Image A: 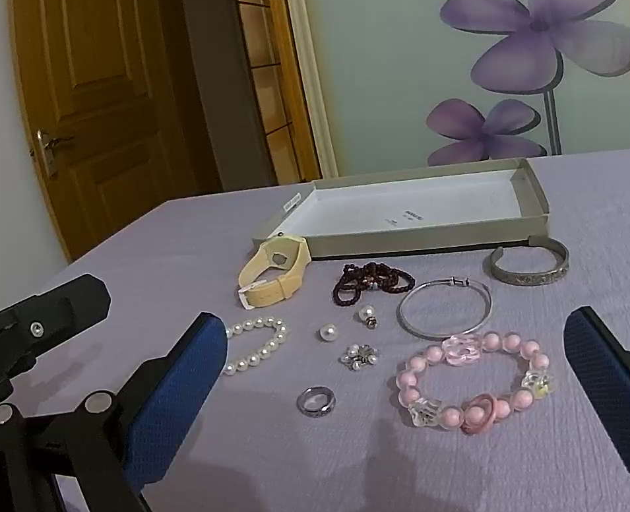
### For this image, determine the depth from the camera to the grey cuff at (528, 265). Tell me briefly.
Approximately 1.0 ft.

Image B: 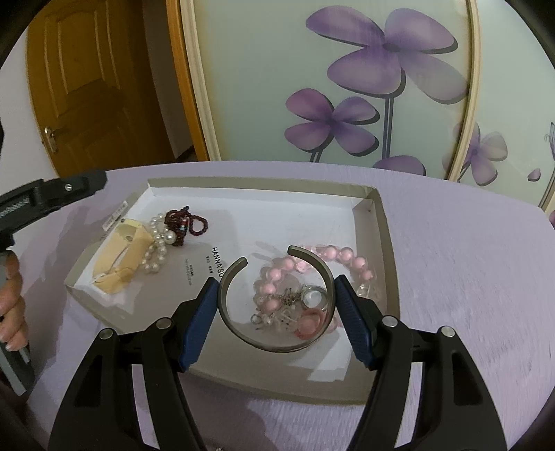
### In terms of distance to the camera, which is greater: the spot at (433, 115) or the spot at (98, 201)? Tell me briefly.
Looks like the spot at (433, 115).

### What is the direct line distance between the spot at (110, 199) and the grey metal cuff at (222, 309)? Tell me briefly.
About 1.1 ft apart.

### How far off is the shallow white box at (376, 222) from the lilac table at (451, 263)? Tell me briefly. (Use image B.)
Just about 0.3 ft.

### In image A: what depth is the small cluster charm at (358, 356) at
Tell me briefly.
Approximately 0.8 ft.

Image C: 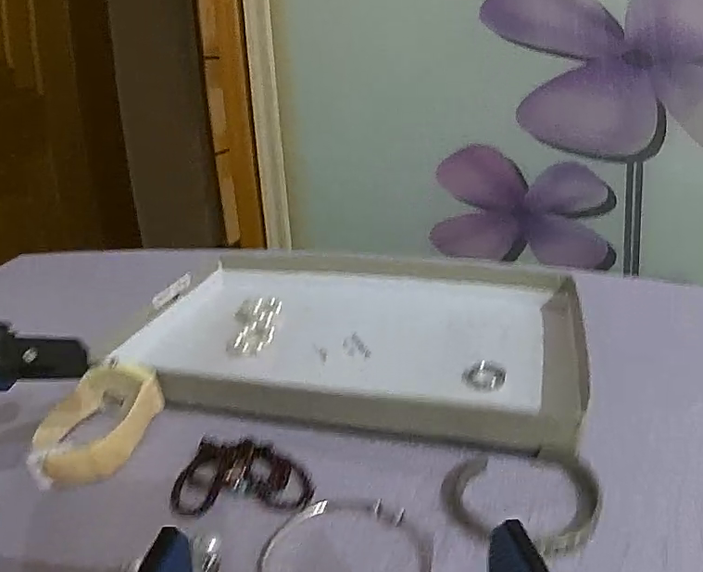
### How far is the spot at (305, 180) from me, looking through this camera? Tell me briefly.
The depth is 2.9 ft.

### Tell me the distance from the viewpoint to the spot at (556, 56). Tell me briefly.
Roughly 2.3 ft from the viewpoint.

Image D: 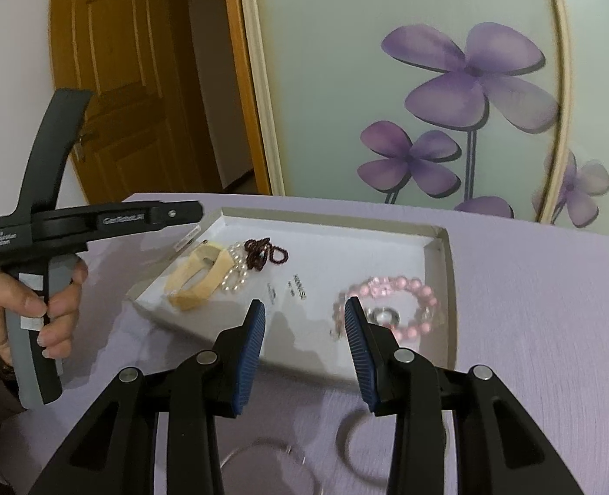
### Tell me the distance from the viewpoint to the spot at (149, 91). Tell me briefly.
Estimated at 3.8 ft.

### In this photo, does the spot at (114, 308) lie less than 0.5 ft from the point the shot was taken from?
No

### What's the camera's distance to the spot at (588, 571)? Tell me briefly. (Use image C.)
About 0.6 ft.

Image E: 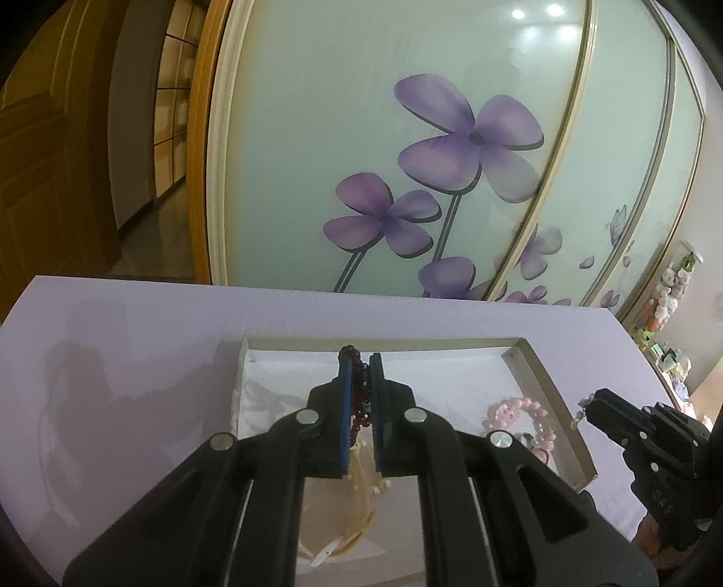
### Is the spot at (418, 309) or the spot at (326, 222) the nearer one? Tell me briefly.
The spot at (418, 309) is closest.

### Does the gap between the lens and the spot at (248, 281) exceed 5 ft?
No

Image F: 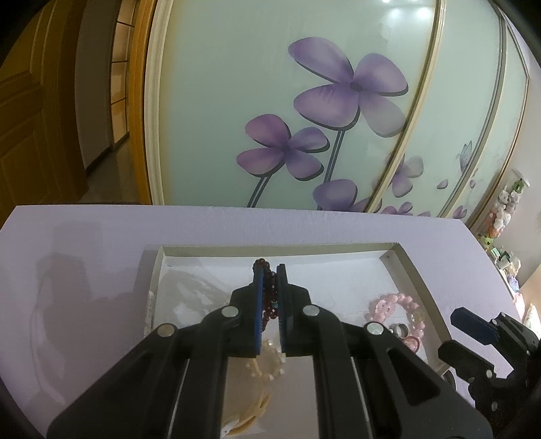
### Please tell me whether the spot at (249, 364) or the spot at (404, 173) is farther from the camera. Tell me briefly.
The more distant is the spot at (404, 173).

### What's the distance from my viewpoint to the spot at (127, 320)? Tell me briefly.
Roughly 0.4 ft from the viewpoint.

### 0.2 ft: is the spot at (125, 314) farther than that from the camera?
Yes

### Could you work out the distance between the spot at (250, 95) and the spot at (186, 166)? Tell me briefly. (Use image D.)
approx 3.8 ft

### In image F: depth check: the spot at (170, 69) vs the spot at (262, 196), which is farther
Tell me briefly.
The spot at (262, 196) is further away.

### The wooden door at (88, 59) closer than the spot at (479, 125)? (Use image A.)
No

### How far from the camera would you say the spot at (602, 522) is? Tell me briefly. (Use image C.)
I'd say 0.7 ft.

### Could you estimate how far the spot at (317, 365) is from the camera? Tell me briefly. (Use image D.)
Depth: 0.6 ft.

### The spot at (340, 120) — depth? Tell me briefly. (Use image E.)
Approximately 1.5 ft.

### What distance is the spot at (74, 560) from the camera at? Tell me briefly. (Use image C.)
It's roughly 0.7 ft from the lens.

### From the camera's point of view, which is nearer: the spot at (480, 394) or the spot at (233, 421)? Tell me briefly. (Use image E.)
the spot at (233, 421)

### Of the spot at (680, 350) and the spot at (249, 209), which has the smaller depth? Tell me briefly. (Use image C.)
The spot at (680, 350), it seems.

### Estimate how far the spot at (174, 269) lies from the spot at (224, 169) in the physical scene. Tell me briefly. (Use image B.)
Straight line: 0.6 ft.

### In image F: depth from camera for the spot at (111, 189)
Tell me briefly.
Its depth is about 4.6 ft.

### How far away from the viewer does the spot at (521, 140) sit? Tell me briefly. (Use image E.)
About 1.7 ft from the camera.

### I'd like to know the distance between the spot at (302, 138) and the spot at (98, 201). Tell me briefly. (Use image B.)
~1.8 ft

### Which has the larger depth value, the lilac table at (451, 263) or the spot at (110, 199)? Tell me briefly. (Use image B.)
The spot at (110, 199) is more distant.

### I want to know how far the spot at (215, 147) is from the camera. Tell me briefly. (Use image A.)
About 7.3 ft.

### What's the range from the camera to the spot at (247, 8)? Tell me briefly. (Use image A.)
Estimated at 8.4 ft.

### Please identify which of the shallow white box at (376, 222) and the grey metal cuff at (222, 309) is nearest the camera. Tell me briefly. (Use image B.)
The grey metal cuff, by the look of it.

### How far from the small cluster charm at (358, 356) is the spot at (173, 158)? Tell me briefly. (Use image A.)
Somewhere around 5.8 ft.

